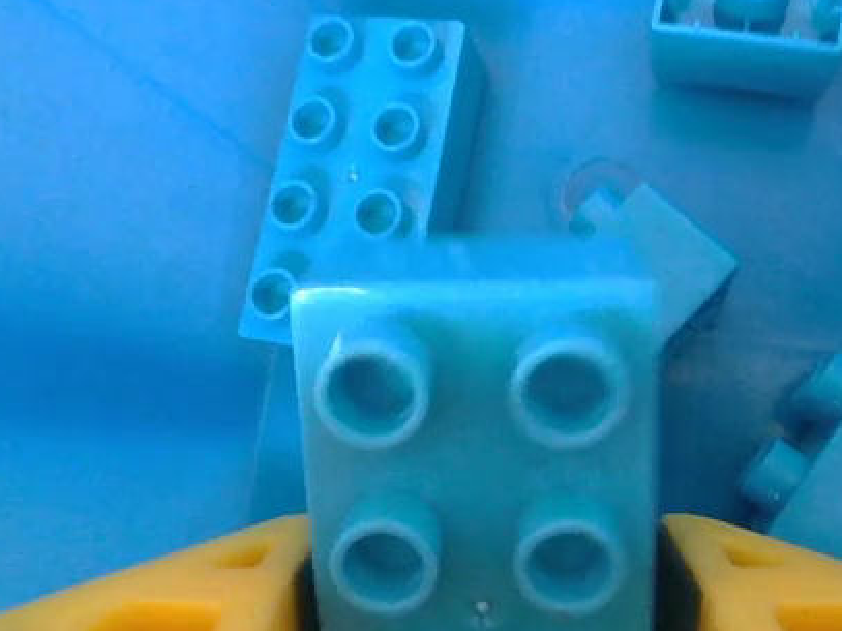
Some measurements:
**Question:** If the picture were mirrored top-to-bottom, would the longer light-blue brick located at <363, 172> then sit nearer the bottom edge than the light-blue studded plastic brick located at <483, 441>?
(a) no (b) yes
**Answer:** b

**Question:** In a y-up frame laid over the photo, is the y component of the offset vector from the light-blue studded plastic brick located at <483, 441> toward the longer light-blue brick located at <363, 172> negative or positive?
(a) positive (b) negative
**Answer:** a

